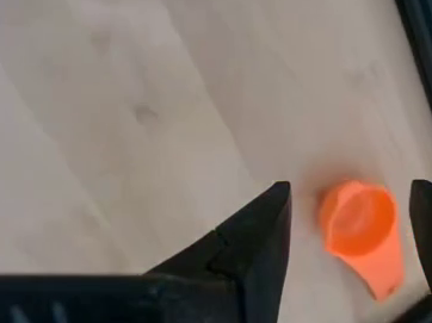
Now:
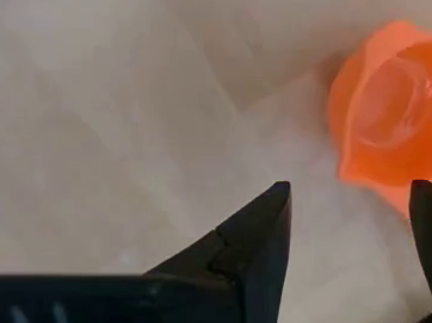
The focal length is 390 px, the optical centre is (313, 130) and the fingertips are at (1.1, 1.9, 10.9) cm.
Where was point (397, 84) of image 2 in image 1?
[355, 204]
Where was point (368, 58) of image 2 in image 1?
[344, 192]
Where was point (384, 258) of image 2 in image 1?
[347, 300]
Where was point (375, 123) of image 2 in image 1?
[344, 224]
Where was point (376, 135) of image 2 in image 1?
[344, 230]
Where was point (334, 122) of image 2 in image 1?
[323, 221]
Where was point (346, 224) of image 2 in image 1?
[325, 279]
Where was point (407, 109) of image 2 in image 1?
[360, 218]
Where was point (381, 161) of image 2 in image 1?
[345, 244]
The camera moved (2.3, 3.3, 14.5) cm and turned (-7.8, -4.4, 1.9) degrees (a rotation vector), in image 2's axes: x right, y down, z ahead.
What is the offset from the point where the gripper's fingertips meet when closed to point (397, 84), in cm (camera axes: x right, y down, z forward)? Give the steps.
Same point in image 1: (355, 204)
Lens distortion: small
Without the rotation = (355, 204) rotated by (7.8, 4.4, -1.9) degrees = (386, 149)
Disparity in y = 149 - 84 = 65 px
Pixels from centre = 149 - 130 = 19 px
Depth = (focal length * move down - pixels from centre * move ahead) / disparity = (390 * 3.3 - 19 * 14.5) / 65 = (1287 - 275.5) / 65 = 1011.5 / 65 = 15.6 cm
Right of the camera = (x - centre x) * depth / focal length = (397 - 313) * 15.6 / 390 = 3.4 cm
Down from the camera = (y - centre y) * depth / focal length = (84 - 130) * 15.6 / 390 = -1.8 cm
From the fingertips = (right, down, depth) - fingertips = (3.4, -1.8, 15.6) - (1.1, 1.9, 10.9) = (2.3, -3.7, 4.7) cm
Would closing now pinch that exact spot? no
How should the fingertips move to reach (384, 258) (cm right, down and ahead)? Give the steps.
Same point in image 1: (347, 300)
Lens distortion: small, but there's too little parallax to triangulate reliably
Estimated depth: about 18.6 cm
Right of the camera = (x - centre x) * depth / focal length = (384 - 313) * 18.6 / 390 = 3.4 cm
Down from the camera = (y - centre y) * depth / focal length = (258 - 130) * 18.6 / 390 = 6.1 cm
From the fingertips = (right, down, depth) - fingertips = (3.4, 6.1, 18.6) - (1.1, 1.9, 10.9) = (2.3, 4.2, 7.7) cm
Would closing now pinch that exact spot? no
